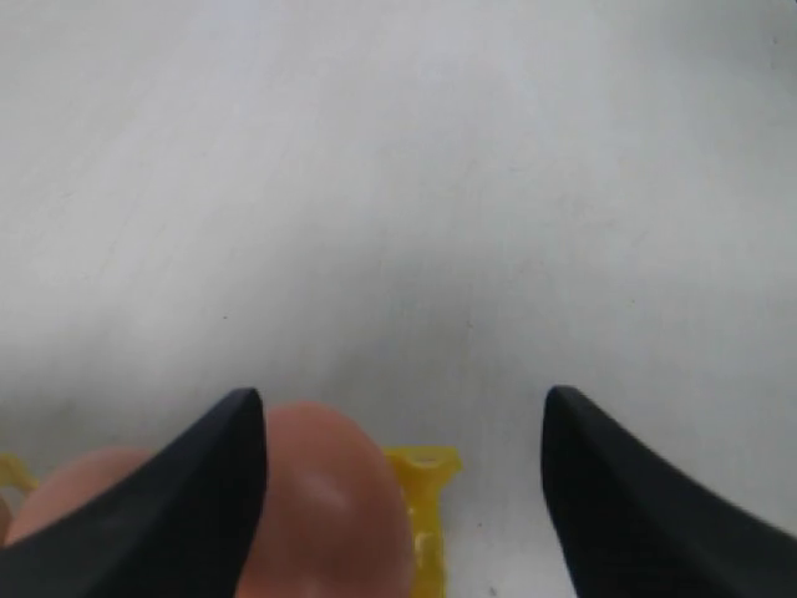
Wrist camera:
the brown egg at pixel [333, 538] offset from the gripper tips along pointing direction ... 0.008 m
the brown egg at pixel [333, 538] lateral position vs fingertips ... Left 0.016 m
Up/down (gripper camera) from the gripper axis to the brown egg at pixel [333, 538] ... Down
